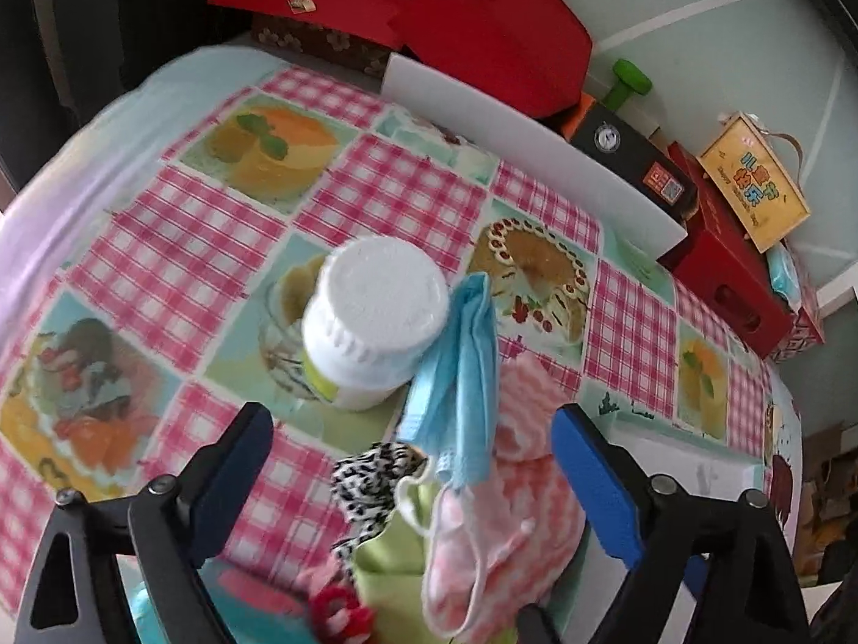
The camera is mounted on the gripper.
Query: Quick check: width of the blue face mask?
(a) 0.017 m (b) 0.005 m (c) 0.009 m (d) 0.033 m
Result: (d)
